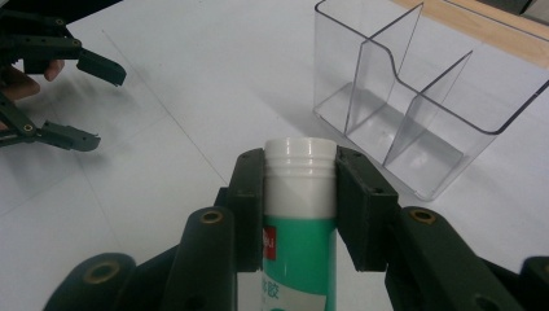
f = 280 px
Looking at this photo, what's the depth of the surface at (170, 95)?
Around 292 millimeters.

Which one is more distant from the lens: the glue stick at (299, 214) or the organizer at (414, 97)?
The organizer is farther.

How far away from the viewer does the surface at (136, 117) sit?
280 millimeters or so.

